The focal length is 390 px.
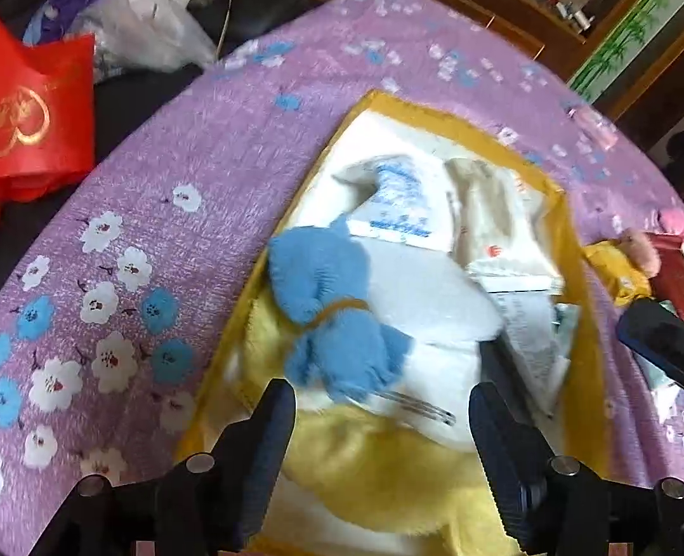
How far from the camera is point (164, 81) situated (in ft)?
2.280

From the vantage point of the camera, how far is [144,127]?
215 millimetres

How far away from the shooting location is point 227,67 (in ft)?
0.893

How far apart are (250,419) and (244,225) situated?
13.0cm

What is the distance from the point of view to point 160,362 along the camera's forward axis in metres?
0.153

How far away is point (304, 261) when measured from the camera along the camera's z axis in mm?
148

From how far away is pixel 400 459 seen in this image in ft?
0.430

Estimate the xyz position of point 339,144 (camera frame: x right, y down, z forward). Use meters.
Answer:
(-0.003, -0.093, 0.262)

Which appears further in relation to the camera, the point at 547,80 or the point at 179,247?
the point at 547,80

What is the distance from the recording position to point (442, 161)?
298 mm

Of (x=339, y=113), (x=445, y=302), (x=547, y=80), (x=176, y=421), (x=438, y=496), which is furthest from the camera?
(x=547, y=80)

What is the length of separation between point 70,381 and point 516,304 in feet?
0.727

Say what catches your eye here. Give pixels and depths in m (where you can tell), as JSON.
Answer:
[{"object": "purple flowered cloth", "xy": [144, 198], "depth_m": 0.187}, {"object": "yellow-rimmed box", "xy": [565, 237], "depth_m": 0.265}, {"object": "yellow towel", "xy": [385, 479], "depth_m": 0.128}, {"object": "red bag", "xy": [17, 116]}]

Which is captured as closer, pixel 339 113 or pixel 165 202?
pixel 165 202

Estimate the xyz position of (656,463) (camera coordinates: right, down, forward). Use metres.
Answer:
(0.262, 0.155, 0.222)

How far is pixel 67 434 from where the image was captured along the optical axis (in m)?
0.119

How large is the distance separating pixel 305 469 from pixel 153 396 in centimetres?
7.0

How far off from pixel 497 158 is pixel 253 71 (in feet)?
0.673
